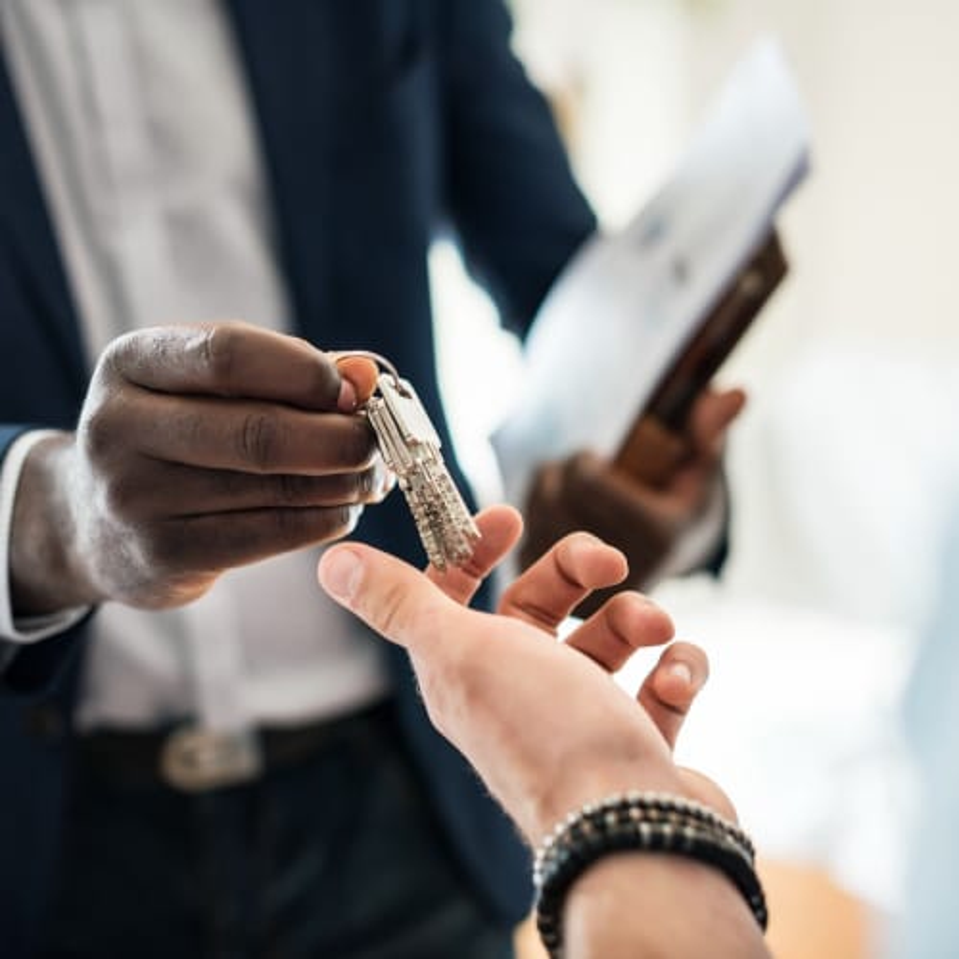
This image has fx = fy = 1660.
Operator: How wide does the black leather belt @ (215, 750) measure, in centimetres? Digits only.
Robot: 3.1
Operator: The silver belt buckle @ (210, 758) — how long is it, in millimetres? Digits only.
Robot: 58
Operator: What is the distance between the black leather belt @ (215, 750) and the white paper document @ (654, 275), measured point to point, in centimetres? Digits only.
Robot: 36.2
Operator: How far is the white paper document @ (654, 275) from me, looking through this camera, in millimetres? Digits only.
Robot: 885
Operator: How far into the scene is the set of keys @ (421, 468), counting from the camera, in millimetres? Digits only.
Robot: 624
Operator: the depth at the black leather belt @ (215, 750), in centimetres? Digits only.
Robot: 94.0
